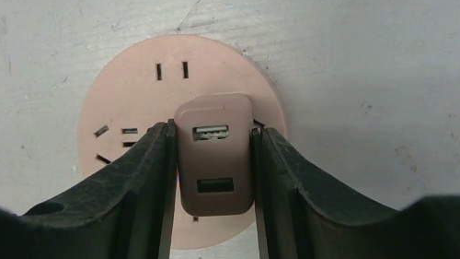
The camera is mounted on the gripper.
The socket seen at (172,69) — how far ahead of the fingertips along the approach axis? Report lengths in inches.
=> Roughly 1.6 inches.
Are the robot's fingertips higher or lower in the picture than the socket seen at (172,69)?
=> Lower.
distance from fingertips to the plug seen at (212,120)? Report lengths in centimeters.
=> Roughly 1.6 centimeters.
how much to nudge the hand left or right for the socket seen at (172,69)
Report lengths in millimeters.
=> Left: 20 millimeters.
